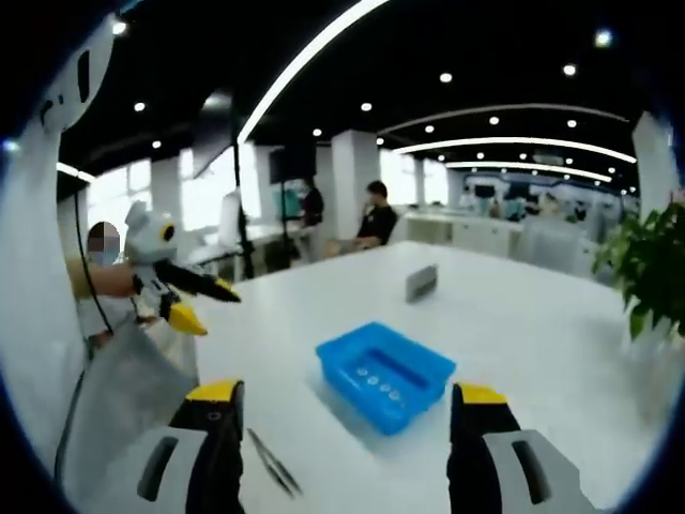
1. The surface at (377, 256) — depth, in inches? Round it. Number only.
40
2. Guess how far the surface at (524, 247) is from the lens. (Unit: inches) Round it. Number only.
45
3. Give the range difference of the surface at (350, 135) relative to the surface at (393, 450). (Unit: inches) Round it. Number only.
126
4. What distance separates the surface at (435, 121) from the camera, in inches? Round it. Number only.
130
5. distance camera the surface at (526, 243)
(Unit: inches) Round it. Number only.
45
6. Distance from camera to the surface at (367, 169): does it exceed 73 inches? Reply YES or NO.
YES
